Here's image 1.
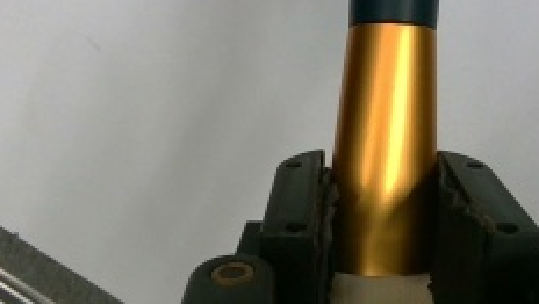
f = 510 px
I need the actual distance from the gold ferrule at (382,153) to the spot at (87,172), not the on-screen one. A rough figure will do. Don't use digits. Twenty-two centimetres.
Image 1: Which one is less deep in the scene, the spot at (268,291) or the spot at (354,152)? The spot at (268,291).
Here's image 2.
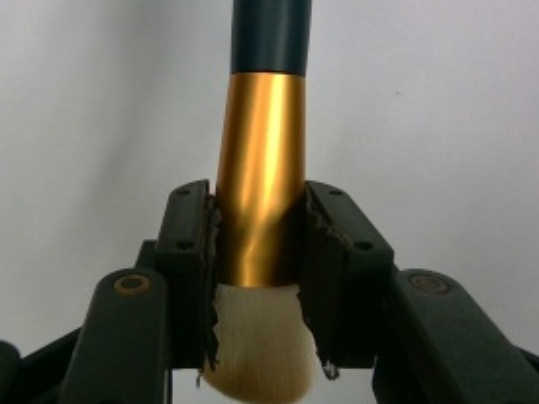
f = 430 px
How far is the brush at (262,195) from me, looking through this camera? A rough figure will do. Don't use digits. Ten centimetres.
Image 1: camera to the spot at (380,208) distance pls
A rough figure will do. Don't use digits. Nine centimetres.
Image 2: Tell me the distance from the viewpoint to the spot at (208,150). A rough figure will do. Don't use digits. Twenty centimetres.
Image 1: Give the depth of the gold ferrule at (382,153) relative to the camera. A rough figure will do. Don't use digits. Ten centimetres.
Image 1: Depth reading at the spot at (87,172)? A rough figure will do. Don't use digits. Twenty-eight centimetres.
